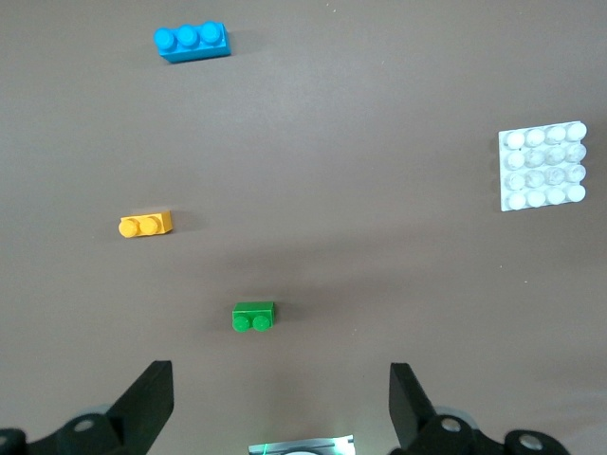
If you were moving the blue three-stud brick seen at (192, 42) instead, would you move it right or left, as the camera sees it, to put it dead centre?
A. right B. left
A
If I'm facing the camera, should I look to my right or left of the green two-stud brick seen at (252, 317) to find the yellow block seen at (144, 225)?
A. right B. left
A
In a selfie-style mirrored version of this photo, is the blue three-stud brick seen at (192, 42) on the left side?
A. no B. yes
A
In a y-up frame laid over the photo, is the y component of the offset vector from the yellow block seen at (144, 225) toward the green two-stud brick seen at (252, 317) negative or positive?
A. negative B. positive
A
